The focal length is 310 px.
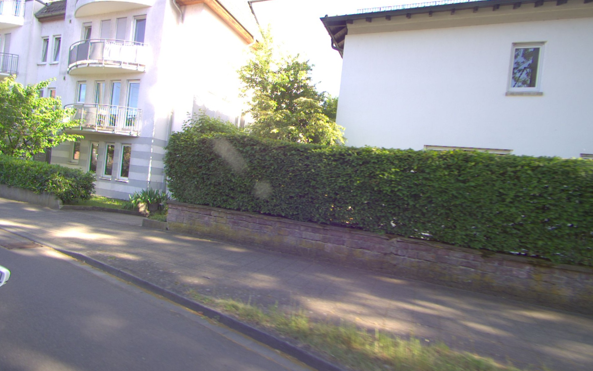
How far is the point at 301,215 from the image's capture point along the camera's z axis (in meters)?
6.15

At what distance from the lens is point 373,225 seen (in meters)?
5.73

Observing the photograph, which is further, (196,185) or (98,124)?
(98,124)

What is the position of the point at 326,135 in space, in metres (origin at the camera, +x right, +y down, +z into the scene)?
(1.01, -1.60, 10.21)

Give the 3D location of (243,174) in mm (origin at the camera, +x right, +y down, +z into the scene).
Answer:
(-1123, -231, 6543)

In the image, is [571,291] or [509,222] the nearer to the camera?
[571,291]

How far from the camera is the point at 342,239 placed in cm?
578

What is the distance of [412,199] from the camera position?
5327 millimetres

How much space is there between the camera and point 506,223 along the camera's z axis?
480 centimetres

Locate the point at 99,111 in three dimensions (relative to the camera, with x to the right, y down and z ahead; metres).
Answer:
(-8.68, -3.13, 13.75)

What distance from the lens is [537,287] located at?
15.2ft

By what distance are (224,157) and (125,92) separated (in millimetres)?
10172

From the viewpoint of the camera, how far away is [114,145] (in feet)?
46.8

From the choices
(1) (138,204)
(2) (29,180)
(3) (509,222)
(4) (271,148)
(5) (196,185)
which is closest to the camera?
(3) (509,222)

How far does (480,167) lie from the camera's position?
4962mm

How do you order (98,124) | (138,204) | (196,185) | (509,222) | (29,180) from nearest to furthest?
(509,222) → (196,185) → (29,180) → (138,204) → (98,124)

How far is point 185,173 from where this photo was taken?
7.14 metres

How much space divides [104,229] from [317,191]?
5.13 meters

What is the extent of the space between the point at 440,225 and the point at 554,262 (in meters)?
1.62

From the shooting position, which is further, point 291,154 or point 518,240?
point 291,154

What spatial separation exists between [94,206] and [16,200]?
2157 millimetres

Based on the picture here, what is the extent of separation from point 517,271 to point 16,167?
13.1 metres

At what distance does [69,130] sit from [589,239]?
708 inches
